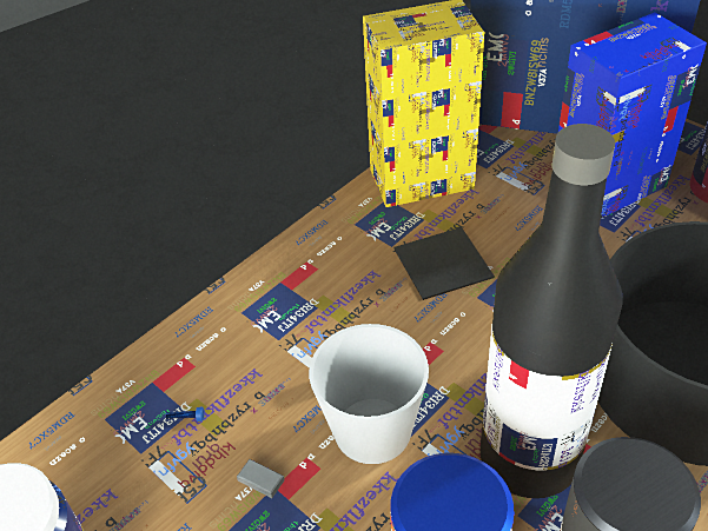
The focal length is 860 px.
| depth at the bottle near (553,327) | 49.7 cm |
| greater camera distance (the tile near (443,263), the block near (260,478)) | the tile |
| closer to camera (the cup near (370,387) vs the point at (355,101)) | the cup near (370,387) |
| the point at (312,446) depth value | 67.2 cm |
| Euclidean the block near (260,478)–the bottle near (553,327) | 26.8 cm |
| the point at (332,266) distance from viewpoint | 80.8 cm |
